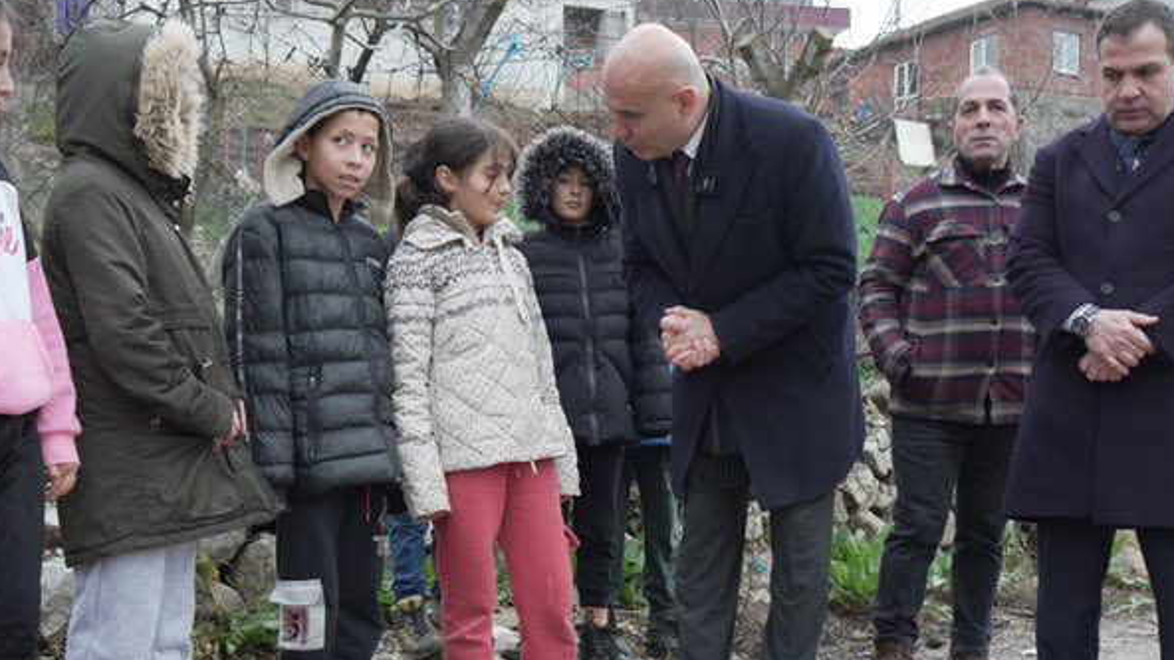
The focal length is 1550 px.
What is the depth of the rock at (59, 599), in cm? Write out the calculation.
Edge pixels: (57, 554), (54, 643)
Physical span ≈ 30.1 cm
Apparent span = √((57 − 54)² + (643 − 554)²) = 89 px
Distance from the camera = focal length × physical span / apparent span = 1550 × 30.1 / 89 = 524.2 cm
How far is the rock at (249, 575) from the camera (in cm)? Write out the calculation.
Edge pixels: (255, 537), (255, 607)
Physical span ≈ 26.7 cm
Apparent span = 607 − 537 = 70 px
Distance from the camera = focal length × physical span / apparent span = 1550 × 26.7 / 70 = 591.2 cm
